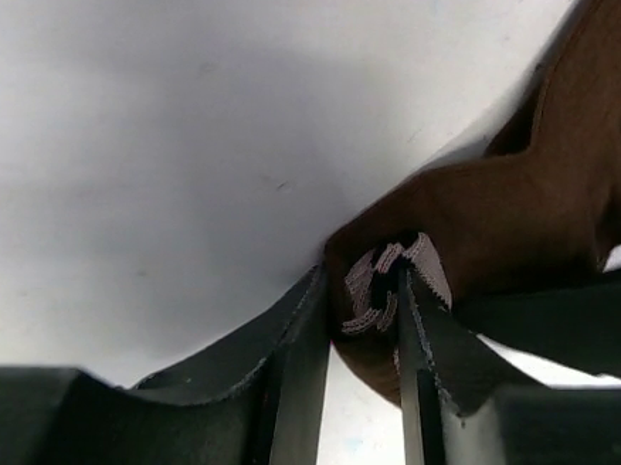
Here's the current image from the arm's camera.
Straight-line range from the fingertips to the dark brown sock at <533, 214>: 2.3 inches.
